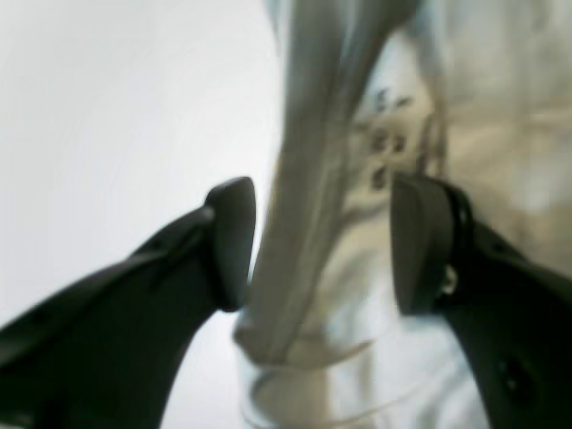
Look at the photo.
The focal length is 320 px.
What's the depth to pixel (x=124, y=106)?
19.8 cm

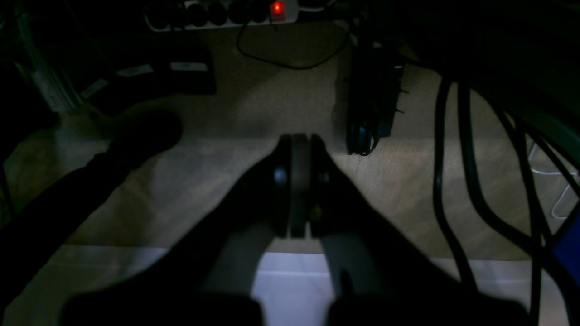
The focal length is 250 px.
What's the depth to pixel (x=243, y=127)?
59.8 cm

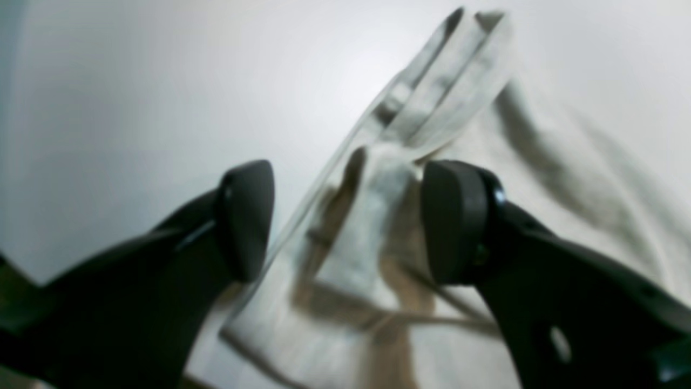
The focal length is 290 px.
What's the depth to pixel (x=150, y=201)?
13.1 cm

